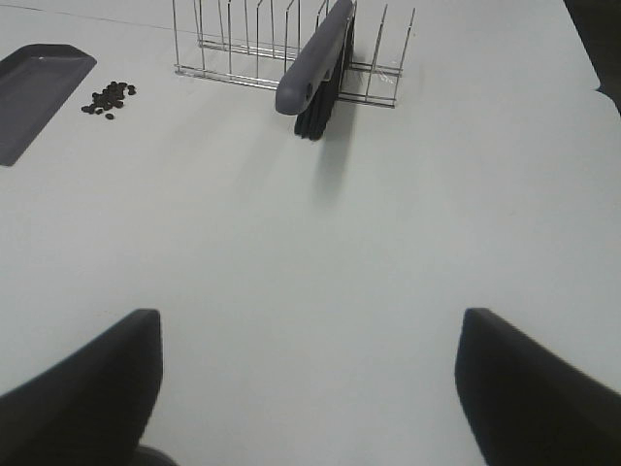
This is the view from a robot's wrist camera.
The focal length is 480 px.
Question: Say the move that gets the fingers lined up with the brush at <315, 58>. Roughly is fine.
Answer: 0 inches right / 2 inches up

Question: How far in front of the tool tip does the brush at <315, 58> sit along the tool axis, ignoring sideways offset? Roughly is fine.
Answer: 15 inches

